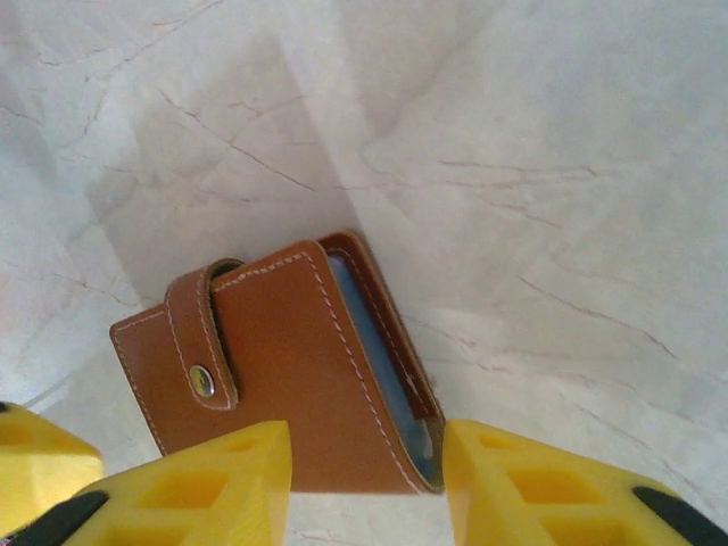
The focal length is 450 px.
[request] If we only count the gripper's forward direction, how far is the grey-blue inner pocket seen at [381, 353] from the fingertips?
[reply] Around 2.7cm forward.
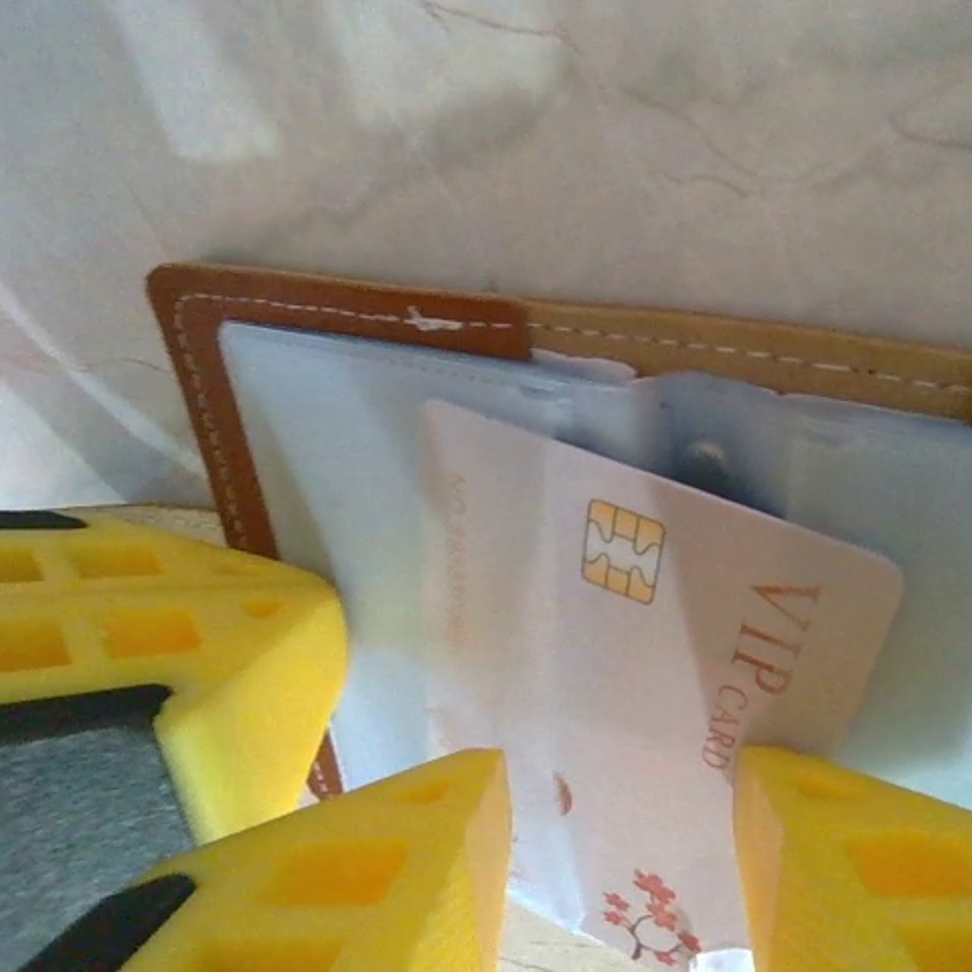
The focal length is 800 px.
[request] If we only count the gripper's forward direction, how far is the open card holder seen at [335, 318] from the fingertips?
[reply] Around 2.5cm forward.
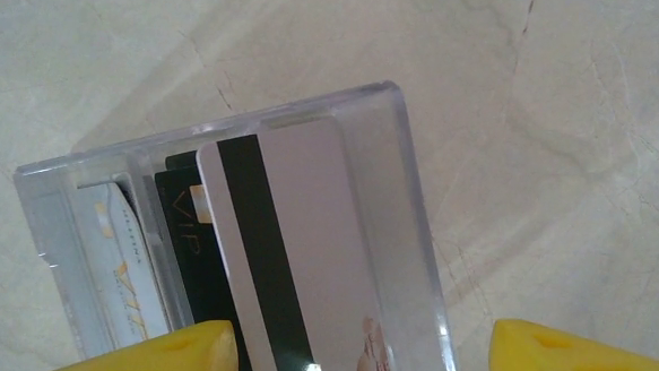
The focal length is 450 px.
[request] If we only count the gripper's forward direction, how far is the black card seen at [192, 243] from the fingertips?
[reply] Around 2.8cm forward.
